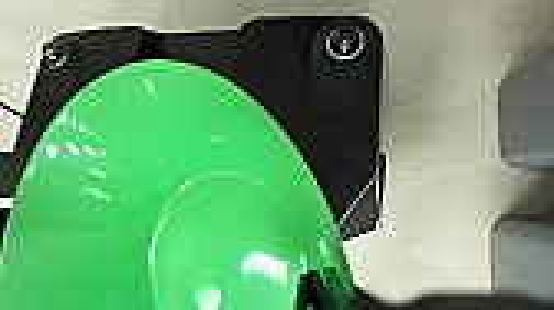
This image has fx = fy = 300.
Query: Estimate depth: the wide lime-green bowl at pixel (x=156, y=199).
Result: approximately 19.1 centimetres
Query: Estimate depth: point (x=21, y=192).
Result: approximately 17.5 centimetres
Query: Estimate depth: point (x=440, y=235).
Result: approximately 63.7 centimetres
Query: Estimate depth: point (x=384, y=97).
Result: approximately 68.6 centimetres
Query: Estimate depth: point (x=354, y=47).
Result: approximately 43.3 centimetres
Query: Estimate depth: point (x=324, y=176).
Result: approximately 40.8 centimetres
